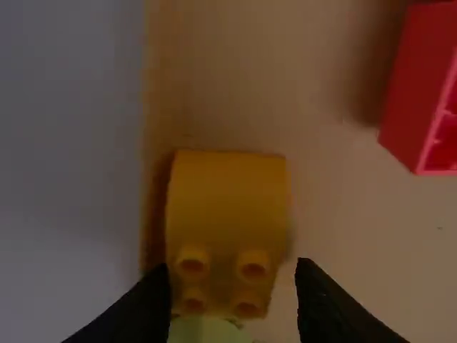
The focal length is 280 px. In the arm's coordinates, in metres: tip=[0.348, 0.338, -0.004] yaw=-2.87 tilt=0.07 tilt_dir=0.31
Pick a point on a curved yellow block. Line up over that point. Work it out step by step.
Curved yellow block: at (227, 193)
Where the gripper would land: (236, 275)
Gap right in the image ~ -0.002 m
Gap up in the image ~ 0.034 m
Image right, in the arm's axes = (cos(yaw), sin(yaw)) = (cos(-2.87), sin(-2.87)) = (-0.963, -0.268)
Image up, in the arm's axes = (-sin(yaw), cos(yaw)) = (0.268, -0.963)
Move = gap right * image right + gap up * image up = -0.002 * (-0.963, -0.268) + 0.034 * (0.268, -0.963) = (0.011, -0.032) m
Goal = tip + move = (0.348, 0.338) + (0.011, -0.032) = (0.359, 0.306) m
Length of the move = sqrt(0.011**2 + (-0.032)**2) = 0.034 m
Lined up before the move (within 0.02 m)? 0.034 >= 0.02, so no
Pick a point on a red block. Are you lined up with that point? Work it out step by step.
Red block: at (420, 92)
Where the gripper would land: (236, 275)
Gap right in the image ~ 0.041 m
Gap up in the image ~ 0.062 m
Image right, in the arm's axes = (cos(yaw), sin(yaw)) = (cos(-2.87), sin(-2.87)) = (-0.963, -0.268)
Image up, in the arm's axes = (-sin(yaw), cos(yaw)) = (0.268, -0.963)
Move = gap right * image right + gap up * image up = 0.041 * (-0.963, -0.268) + 0.062 * (0.268, -0.963) = (-0.023, -0.071) m
Goal = tip + move = (0.348, 0.338) + (-0.023, -0.071) = (0.325, 0.267) m
Length of the move = sqrt((-0.023)**2 + (-0.071)**2) = 0.075 m
Lined up (within 0.02 m)? 0.075 >= 0.02, so no
